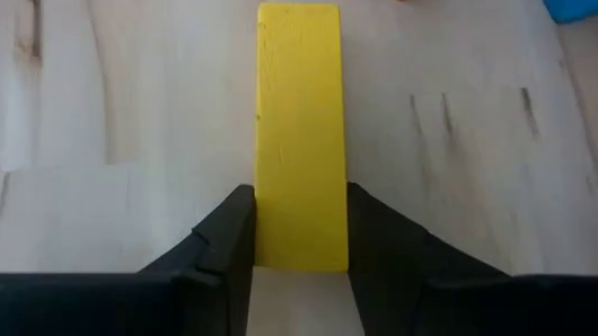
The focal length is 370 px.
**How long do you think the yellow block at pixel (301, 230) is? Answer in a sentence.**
At its longest, the yellow block at pixel (301, 230) measures roughly 0.067 meters.

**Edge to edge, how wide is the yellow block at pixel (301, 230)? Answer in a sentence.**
Side to side, the width of the yellow block at pixel (301, 230) is about 0.021 meters.

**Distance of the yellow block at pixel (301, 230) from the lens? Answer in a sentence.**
From where the picture was taken, the yellow block at pixel (301, 230) is about 0.086 meters away.

